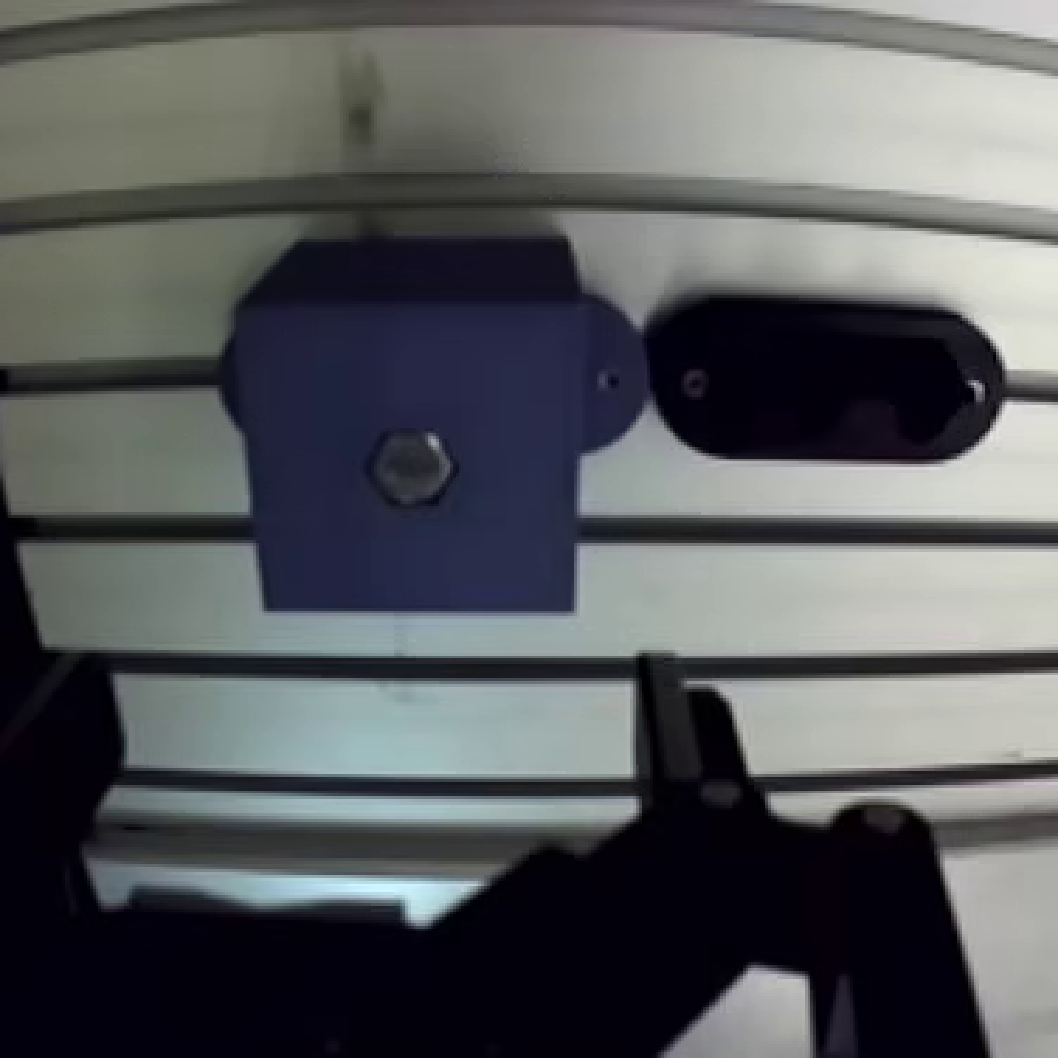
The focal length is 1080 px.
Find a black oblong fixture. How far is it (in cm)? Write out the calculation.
Pixel: (794, 381)
Opposite edges: (821, 461), (828, 303)
Size in pixels = √((828 - 821)² + (461 - 303)²) = 158 px
Real size ≈ 4.4 cm
Distance = focal length · real size / size in pixels = 1080 · 4.4 / 158 = 30.1 cm
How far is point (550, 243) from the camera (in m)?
0.274
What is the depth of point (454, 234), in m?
0.281
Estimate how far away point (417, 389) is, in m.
0.228
